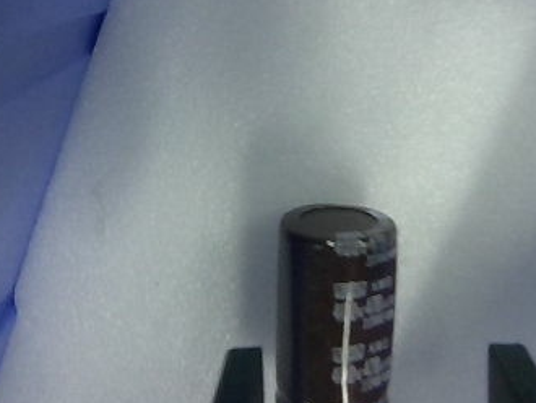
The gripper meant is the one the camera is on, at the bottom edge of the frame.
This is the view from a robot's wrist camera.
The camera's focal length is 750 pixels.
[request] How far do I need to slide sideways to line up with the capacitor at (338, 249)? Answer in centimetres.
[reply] Left by 0.7 centimeters.
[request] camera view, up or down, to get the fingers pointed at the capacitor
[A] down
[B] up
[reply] B
